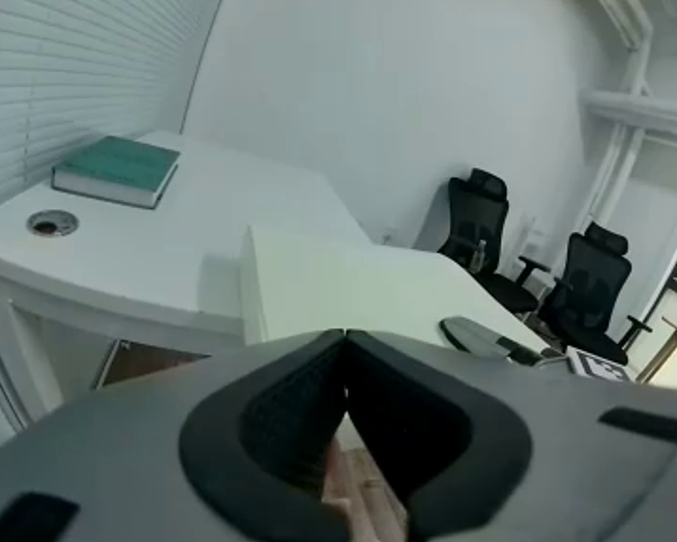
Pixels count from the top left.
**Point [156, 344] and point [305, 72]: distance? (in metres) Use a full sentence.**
A straight line from point [156, 344] to point [305, 72] would be 1.383 m long.

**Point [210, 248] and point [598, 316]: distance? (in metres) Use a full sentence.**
A straight line from point [210, 248] to point [598, 316] would be 2.324 m long.

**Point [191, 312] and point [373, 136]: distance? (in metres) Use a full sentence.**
A straight line from point [191, 312] to point [373, 136] would be 1.476 m long.

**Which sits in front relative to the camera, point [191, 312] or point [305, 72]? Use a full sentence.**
Between point [191, 312] and point [305, 72], the one that comes first in depth is point [191, 312].

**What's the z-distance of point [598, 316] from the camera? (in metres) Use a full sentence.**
Point [598, 316] lies at roughly 1.604 m from the camera.

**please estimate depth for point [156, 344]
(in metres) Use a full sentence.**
Relative to the camera, point [156, 344] sits at a depth of 0.297 m.

